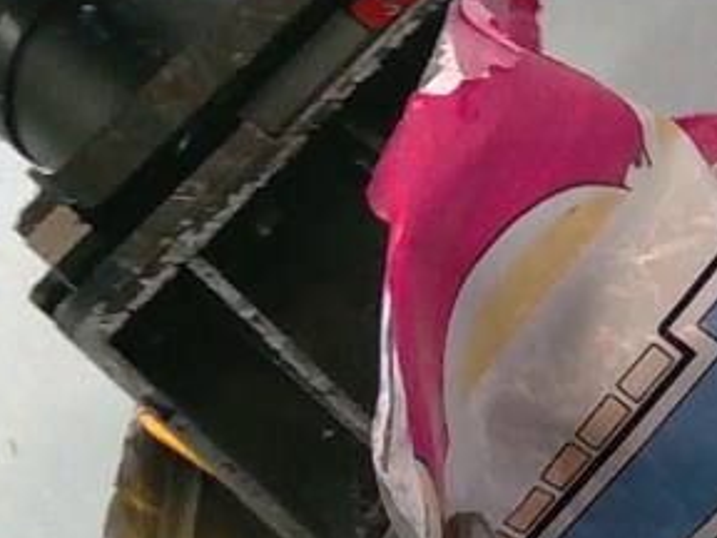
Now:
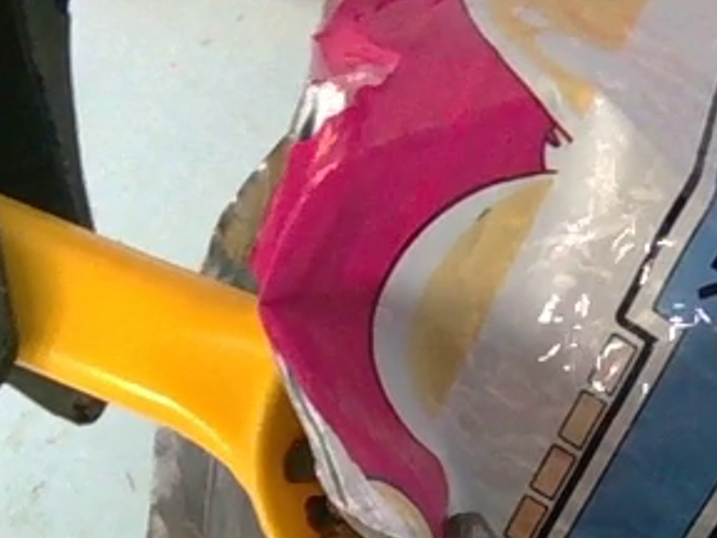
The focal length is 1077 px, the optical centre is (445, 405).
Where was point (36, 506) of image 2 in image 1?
out of view
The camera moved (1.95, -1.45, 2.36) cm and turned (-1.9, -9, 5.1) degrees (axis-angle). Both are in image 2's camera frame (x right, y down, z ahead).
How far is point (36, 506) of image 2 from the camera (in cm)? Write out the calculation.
Same point in image 1: out of view, so can't triangulate
Estimated depth ≈ 38.7 cm
